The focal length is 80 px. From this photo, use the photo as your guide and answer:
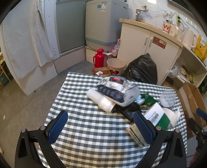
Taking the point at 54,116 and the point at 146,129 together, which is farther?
the point at 54,116

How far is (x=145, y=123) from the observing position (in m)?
0.073

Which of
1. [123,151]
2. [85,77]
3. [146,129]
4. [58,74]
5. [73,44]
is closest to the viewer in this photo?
[146,129]

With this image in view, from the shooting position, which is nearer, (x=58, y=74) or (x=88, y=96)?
(x=88, y=96)

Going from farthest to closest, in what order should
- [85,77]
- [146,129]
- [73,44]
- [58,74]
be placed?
[58,74] → [73,44] → [85,77] → [146,129]

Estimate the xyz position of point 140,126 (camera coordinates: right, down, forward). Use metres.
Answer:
(0.049, 0.047, 0.080)

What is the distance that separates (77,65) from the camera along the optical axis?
4.206 ft

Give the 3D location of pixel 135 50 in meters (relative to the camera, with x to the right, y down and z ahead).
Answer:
(0.407, -0.442, 0.784)

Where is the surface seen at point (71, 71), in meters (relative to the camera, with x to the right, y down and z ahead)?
(-0.459, -0.275, 1.179)

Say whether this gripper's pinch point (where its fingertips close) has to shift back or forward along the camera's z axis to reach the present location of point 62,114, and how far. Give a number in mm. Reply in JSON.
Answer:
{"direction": "back", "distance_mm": 39}

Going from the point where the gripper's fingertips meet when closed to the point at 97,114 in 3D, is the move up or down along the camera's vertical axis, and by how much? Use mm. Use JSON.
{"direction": "down", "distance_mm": 44}

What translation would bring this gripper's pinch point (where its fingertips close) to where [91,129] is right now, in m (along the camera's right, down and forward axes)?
(-0.024, 0.079, 0.071)

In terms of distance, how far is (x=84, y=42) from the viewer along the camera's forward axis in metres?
1.140

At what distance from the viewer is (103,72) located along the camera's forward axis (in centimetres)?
79.8

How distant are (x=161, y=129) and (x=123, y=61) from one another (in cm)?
104.4

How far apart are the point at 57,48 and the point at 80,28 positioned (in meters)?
0.456

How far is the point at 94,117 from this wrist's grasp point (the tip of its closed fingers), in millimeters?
111

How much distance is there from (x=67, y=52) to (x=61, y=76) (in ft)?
1.210

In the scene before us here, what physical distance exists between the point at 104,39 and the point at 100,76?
77.8 cm

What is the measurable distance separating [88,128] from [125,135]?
4.29 inches

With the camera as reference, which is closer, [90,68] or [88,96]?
[88,96]

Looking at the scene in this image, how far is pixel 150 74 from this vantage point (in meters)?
0.692

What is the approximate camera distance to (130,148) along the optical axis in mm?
165

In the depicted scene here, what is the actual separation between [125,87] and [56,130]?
180mm

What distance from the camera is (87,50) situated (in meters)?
1.214

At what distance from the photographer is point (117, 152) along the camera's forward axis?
0.158 m

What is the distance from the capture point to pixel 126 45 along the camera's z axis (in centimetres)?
82.0
